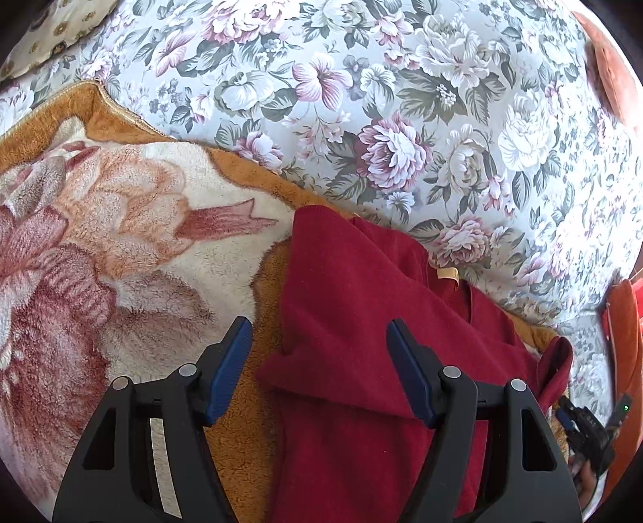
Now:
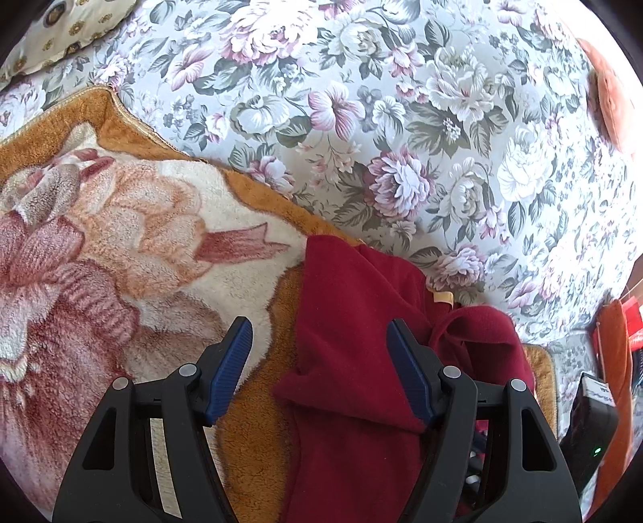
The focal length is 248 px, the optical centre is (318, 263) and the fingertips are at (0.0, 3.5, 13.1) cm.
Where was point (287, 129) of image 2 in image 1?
[272, 102]
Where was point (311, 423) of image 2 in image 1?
[298, 408]
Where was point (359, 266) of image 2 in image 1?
[355, 242]
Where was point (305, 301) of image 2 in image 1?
[292, 278]
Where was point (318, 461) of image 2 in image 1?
[306, 454]
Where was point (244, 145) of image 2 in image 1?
[229, 123]
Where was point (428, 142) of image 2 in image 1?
[422, 108]
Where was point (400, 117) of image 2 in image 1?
[390, 84]
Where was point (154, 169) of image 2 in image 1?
[137, 152]
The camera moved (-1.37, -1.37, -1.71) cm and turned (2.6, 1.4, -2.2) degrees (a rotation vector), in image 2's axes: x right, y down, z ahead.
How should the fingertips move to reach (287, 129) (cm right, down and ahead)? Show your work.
In image 1: (272, 102)
Lens distortion: too large to triangulate
Estimated depth ≈ 24.4 cm
Right of the camera ≈ -3.4 cm
Down from the camera ≈ -14.8 cm
Offset = (right, down, depth) - fingertips = (-3.4, -14.8, 24.4) - (0.0, 3.5, 13.1) = (-3.4, -18.3, 11.3) cm
Would closing now pinch that exact spot? no
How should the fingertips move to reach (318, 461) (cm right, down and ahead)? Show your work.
In image 1: (306, 454)
Lens distortion: too large to triangulate
Estimated depth ≈ 12.1 cm
Right of the camera ≈ 0.0 cm
Down from the camera ≈ 12.6 cm
Offset = (right, down, depth) - fingertips = (0.0, 12.6, 12.1) - (0.0, 3.5, 13.1) = (0.0, 9.1, -1.0) cm
Would closing now pinch that exact spot? no
